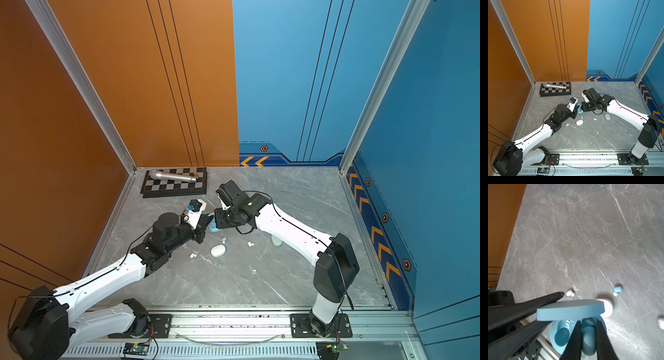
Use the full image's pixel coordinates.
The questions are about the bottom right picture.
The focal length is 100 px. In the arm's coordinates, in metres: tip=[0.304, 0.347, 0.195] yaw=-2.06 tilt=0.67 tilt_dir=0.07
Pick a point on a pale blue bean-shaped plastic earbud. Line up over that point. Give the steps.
Pale blue bean-shaped plastic earbud: at (588, 338)
Where the gripper would land: (616, 296)
Gap right in the image: about 0.008 m, after correcting for the viewing angle (in raw pixels, the point is left of the landing spot)
Gap up in the image: about 0.001 m
Image right, in the arm's axes = (cos(yaw), sin(yaw)) = (cos(-2.06), sin(-2.06)) = (-0.470, -0.883)
Image up, in the arm's axes = (-sin(yaw), cos(yaw)) = (0.883, -0.470)
Move = gap right * image right + gap up * image up = 0.008 * (-0.470, -0.883) + 0.001 * (0.883, -0.470) = (-0.003, -0.008) m
Target = tip + move = (0.304, 0.347) + (-0.003, -0.008) = (0.301, 0.339) m
Length of the move = sqrt((-0.003)^2 + (-0.008)^2) = 0.009 m
Lined up before the move (within 0.02 m)? 0.009 < 0.02, so yes
